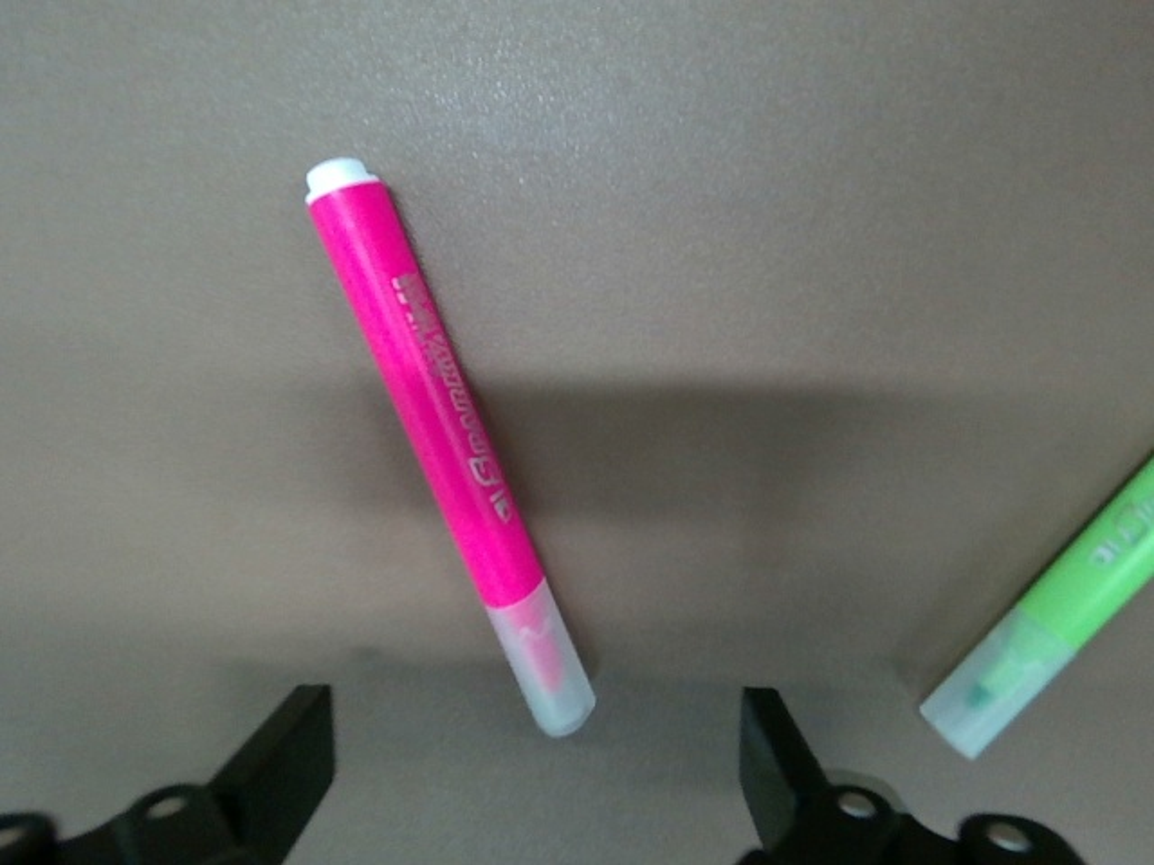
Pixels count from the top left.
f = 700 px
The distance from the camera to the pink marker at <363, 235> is 13.6 cm.
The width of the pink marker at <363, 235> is 1.5 cm.
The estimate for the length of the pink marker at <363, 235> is 13.7 cm.
